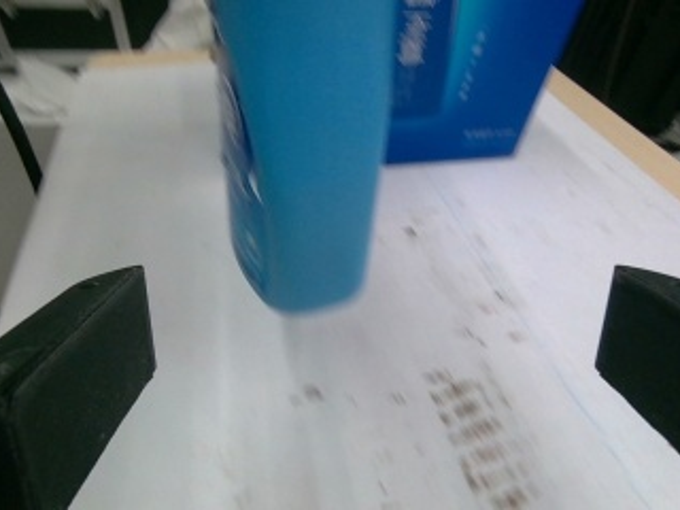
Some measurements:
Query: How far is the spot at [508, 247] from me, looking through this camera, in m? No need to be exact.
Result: about 0.33 m
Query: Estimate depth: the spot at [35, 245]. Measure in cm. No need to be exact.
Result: about 29 cm
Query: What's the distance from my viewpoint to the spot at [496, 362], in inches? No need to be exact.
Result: about 10 in
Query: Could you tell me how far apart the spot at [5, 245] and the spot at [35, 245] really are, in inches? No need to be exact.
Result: about 41 in
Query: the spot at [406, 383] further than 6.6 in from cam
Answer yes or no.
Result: yes
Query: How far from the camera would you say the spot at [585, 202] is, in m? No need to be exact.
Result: about 0.38 m
